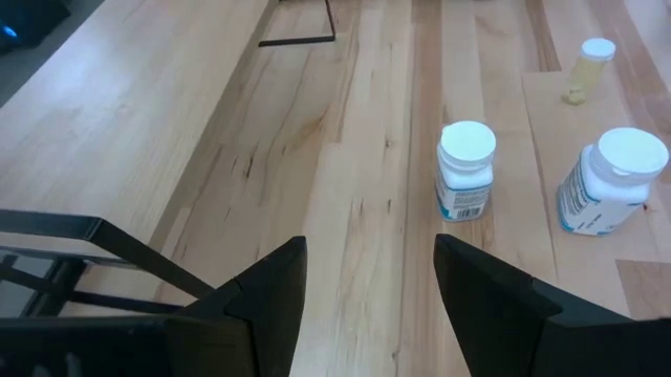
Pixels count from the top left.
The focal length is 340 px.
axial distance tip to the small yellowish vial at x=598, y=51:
23.4 cm
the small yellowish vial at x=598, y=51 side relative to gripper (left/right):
Right
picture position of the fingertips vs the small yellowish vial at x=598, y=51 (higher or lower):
Lower
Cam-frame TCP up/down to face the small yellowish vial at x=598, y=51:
Up
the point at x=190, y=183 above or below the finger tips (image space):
Above
